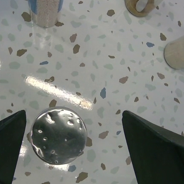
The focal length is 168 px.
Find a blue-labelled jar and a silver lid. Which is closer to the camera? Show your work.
Blue-labelled jar: at (45, 5), depth ≈ 25.2 cm
Silver lid: at (58, 135), depth ≈ 16.4 cm
Comparison: 16.4 < 25.2
Closer to the camera: silver lid
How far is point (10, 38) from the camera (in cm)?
30.9
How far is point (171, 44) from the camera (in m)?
0.354
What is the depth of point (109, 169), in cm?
32.6
